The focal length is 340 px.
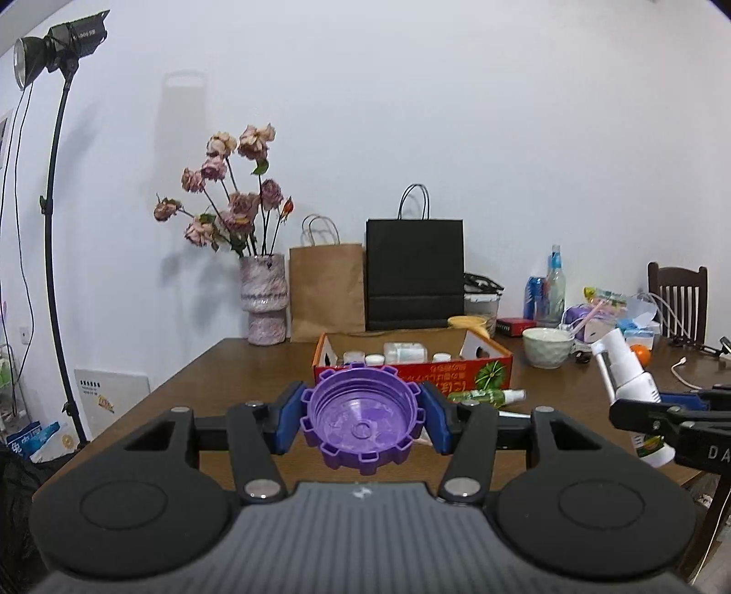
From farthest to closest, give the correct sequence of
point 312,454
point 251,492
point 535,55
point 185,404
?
point 535,55, point 185,404, point 312,454, point 251,492

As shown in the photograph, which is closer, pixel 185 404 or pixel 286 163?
pixel 185 404

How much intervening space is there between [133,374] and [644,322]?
1657 millimetres

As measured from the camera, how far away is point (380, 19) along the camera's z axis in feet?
2.79

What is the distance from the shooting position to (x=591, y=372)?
595 millimetres

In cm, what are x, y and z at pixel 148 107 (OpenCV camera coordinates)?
(-76.0, -69.5, 88.0)

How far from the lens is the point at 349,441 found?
0.13m

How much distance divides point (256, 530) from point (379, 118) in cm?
105.3

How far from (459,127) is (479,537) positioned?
1.08 m

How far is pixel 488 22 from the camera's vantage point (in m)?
0.85

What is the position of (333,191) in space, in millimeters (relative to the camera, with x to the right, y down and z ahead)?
(-87, -326, 949)

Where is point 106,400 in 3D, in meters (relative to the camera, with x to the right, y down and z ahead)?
(-1.020, 0.382, 1.030)

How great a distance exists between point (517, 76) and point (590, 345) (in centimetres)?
89.7

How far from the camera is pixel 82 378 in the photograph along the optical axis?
102.0cm

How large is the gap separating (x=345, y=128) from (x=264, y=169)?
14.12 inches

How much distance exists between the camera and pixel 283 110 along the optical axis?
2.967 feet

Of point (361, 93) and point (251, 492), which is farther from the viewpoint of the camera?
point (361, 93)

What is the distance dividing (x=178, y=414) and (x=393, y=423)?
8.6cm

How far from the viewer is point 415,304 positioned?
0.89 meters

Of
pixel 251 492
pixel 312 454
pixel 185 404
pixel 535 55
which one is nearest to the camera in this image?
pixel 251 492

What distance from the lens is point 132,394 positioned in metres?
1.03

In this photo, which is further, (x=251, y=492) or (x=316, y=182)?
(x=316, y=182)

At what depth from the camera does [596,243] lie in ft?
3.20
